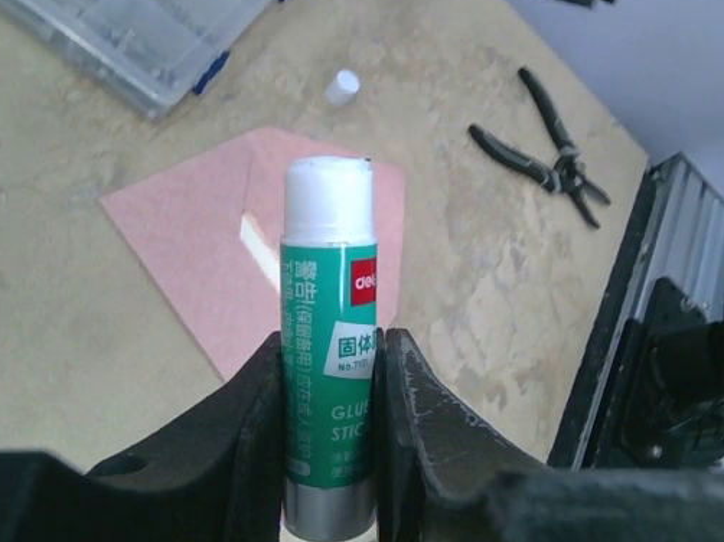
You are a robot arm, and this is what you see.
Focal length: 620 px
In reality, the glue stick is 1.8 cm wide.
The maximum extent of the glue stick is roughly 7.4 cm.
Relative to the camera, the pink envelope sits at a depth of 38.0 cm.
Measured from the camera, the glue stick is 11.6 cm away.
